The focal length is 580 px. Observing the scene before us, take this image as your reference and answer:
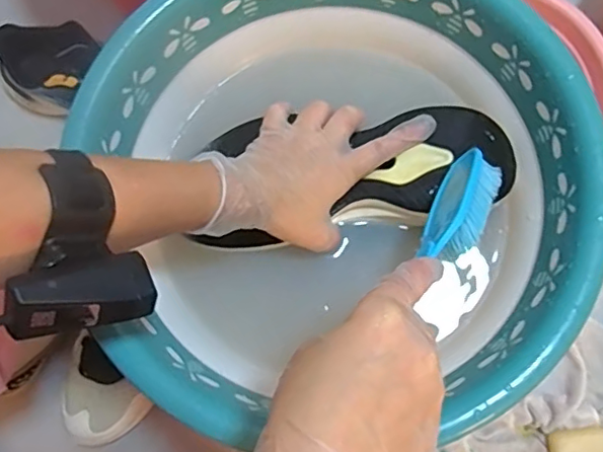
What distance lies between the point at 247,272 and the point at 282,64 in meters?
0.182

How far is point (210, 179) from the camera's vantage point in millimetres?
372

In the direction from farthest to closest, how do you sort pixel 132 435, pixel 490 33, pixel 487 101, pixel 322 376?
pixel 132 435 → pixel 487 101 → pixel 490 33 → pixel 322 376

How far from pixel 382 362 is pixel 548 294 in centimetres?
19.1

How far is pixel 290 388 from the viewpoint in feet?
0.823

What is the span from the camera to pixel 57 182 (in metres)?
0.307

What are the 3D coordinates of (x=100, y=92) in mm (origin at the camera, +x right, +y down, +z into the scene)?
(-143, -95, 416)

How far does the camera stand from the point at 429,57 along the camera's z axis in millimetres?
492

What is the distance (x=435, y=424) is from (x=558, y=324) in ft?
0.488

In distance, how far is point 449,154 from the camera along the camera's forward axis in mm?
448

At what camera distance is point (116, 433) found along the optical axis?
26.89 inches

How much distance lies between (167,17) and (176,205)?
6.49 inches

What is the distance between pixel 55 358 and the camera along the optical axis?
2.451 ft

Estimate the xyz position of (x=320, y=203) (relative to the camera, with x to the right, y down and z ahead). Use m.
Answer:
(0.015, -0.017, 0.436)

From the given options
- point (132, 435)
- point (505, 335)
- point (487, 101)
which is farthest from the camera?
point (132, 435)

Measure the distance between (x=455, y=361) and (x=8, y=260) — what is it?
29.8 centimetres

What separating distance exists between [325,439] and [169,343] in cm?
19.8

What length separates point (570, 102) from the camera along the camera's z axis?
40.2cm

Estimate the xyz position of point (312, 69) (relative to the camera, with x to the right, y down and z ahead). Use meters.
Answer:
(0.010, -0.136, 0.503)

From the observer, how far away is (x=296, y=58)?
1.639ft

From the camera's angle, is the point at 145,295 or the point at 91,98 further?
the point at 91,98

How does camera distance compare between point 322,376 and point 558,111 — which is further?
point 558,111

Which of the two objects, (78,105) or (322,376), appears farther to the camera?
(78,105)
